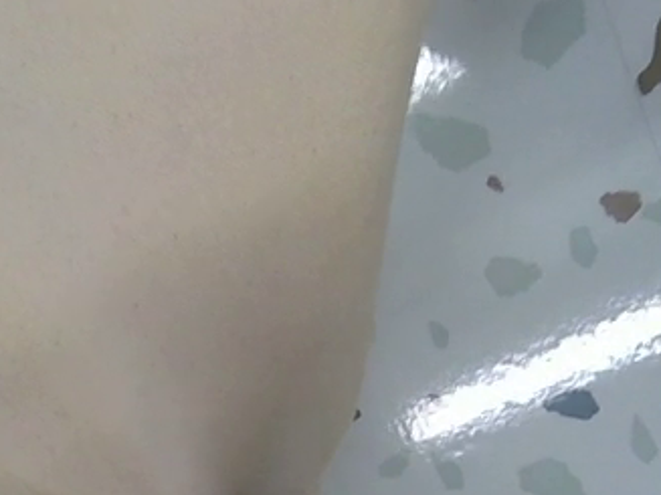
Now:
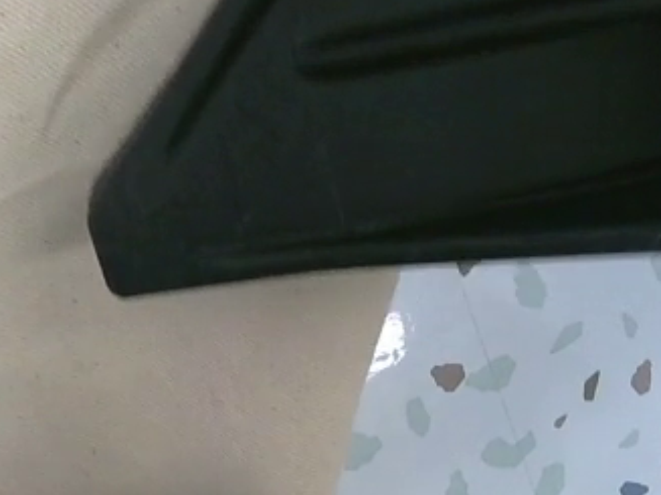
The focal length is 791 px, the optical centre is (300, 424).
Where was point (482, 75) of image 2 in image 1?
out of view
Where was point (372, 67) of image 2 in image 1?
moved
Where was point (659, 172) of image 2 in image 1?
moved
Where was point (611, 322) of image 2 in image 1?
out of view
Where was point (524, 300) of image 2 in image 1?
out of view
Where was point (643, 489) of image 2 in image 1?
out of view
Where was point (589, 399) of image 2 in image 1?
out of view
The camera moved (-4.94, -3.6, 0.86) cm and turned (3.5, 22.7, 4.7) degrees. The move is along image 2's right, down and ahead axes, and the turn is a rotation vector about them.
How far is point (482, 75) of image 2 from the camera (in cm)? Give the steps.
Match in image 1: out of view, so can't triangulate
Depth by eye: about 8.3 cm
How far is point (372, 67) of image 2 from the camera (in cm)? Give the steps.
Match in image 1: it moved, so can't triangulate
Depth by eye: about 8.4 cm
